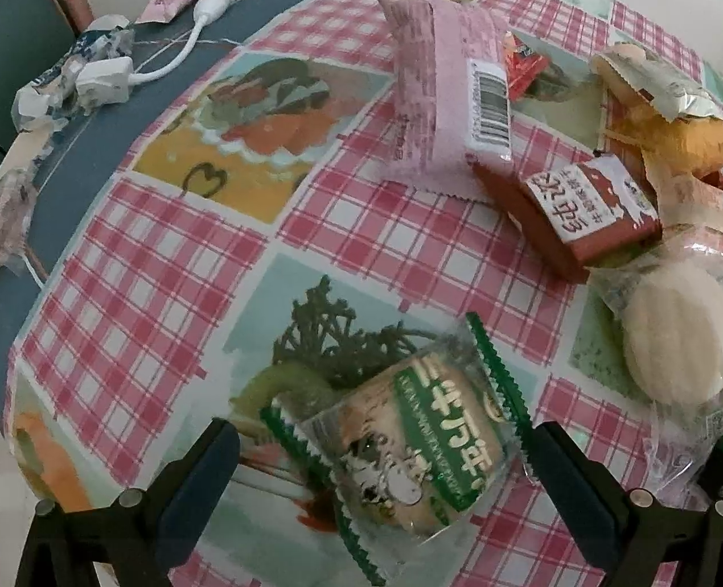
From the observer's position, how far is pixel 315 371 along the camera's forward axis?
0.403 ft

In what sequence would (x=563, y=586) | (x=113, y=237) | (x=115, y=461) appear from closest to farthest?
(x=563, y=586), (x=115, y=461), (x=113, y=237)

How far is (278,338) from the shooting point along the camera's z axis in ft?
0.421

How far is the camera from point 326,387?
0.396ft

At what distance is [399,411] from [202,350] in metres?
0.084

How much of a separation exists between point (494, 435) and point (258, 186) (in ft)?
0.460

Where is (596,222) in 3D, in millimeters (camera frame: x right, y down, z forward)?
(89, -29, 110)

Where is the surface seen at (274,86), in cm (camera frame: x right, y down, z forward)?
(-5.3, -12.6, 18.0)

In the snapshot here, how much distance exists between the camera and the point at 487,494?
103 mm

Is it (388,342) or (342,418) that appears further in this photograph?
(388,342)

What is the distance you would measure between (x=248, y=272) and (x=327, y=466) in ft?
0.273

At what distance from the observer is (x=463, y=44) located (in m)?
0.116

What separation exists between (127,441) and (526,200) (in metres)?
0.188

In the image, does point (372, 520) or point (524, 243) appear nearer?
point (372, 520)

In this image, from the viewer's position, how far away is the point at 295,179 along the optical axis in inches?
6.01

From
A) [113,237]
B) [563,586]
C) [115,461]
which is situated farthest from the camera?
[113,237]

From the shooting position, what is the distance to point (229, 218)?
149 mm

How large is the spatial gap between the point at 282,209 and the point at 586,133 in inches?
6.83

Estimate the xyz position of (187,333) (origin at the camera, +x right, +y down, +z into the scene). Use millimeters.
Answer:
(-72, 15, 131)

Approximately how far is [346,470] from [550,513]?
81 mm

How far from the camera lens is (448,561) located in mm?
94

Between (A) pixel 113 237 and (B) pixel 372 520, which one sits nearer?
(B) pixel 372 520

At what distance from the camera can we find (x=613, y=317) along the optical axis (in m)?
0.122
